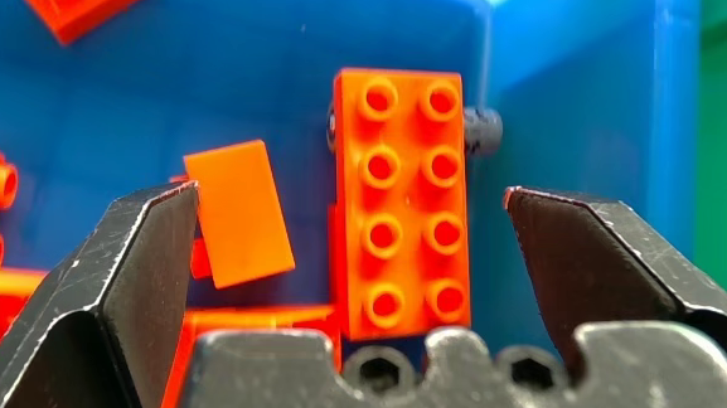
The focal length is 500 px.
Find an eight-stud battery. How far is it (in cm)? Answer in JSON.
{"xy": [403, 215], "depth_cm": 12.6}
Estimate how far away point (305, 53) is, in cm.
15.5
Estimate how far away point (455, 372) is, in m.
0.056
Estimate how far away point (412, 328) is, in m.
0.123
